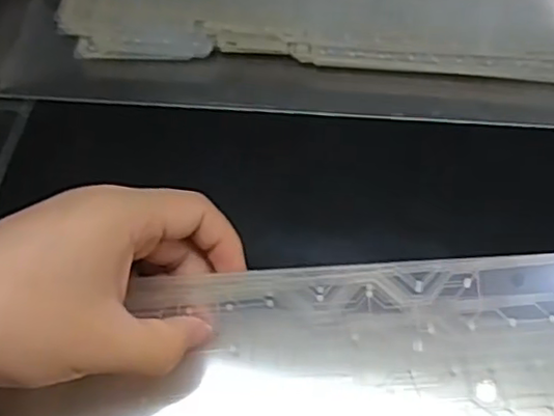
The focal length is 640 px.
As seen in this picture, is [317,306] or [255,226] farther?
[255,226]

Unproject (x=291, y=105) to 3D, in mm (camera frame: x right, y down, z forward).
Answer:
(11, -66, 415)

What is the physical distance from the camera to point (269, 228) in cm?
37.5

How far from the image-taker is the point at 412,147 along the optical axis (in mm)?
380

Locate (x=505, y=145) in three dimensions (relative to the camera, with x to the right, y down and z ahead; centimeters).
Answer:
(14.1, -3.8, 37.7)

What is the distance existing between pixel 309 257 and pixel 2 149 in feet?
0.65

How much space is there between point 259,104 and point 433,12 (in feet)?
0.42

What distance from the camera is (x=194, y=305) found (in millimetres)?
309

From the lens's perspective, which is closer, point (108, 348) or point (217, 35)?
point (108, 348)

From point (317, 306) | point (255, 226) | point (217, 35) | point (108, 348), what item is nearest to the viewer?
point (108, 348)

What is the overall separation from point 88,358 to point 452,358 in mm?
154

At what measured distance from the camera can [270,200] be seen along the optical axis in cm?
38.7

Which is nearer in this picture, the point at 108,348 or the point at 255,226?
the point at 108,348

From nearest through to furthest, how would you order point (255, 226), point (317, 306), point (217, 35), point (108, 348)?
point (108, 348)
point (317, 306)
point (255, 226)
point (217, 35)

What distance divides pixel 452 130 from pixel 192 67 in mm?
172

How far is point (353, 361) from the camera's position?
0.962 ft

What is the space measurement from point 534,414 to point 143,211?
0.19 m

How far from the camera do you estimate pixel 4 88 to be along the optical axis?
1.436 ft

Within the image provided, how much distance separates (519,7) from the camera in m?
0.41

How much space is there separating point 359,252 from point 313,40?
0.14 meters

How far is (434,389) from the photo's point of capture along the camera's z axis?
0.939 feet

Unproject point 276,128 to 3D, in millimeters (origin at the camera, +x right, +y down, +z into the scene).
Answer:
(1, -51, 412)

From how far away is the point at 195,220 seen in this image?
0.965 ft
